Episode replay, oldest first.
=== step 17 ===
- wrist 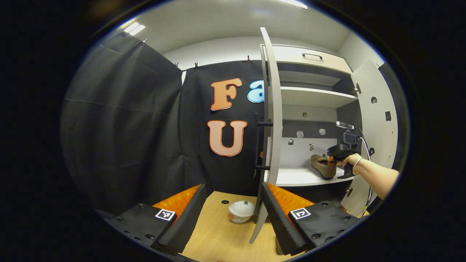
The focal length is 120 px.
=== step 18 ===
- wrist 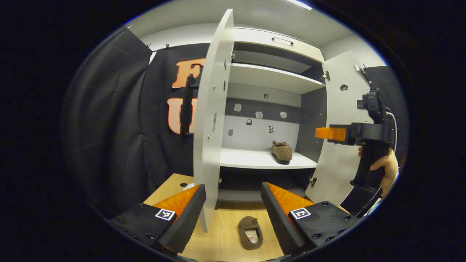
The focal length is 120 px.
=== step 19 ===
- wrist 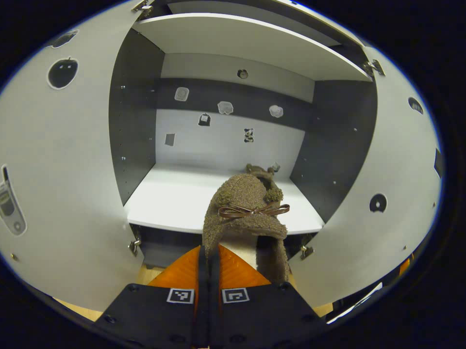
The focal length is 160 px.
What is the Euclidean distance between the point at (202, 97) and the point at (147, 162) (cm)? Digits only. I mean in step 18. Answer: 108.3
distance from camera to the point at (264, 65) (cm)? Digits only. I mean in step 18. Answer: 68.3
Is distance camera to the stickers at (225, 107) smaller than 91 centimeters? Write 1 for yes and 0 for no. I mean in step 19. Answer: 1
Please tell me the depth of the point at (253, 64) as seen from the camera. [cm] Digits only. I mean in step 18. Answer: 68.4
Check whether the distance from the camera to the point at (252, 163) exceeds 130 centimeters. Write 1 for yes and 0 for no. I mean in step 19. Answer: 0
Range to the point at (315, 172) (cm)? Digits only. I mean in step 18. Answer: 43.7
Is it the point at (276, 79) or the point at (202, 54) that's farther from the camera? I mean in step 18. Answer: point at (202, 54)
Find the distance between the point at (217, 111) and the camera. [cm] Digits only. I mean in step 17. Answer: 99.4
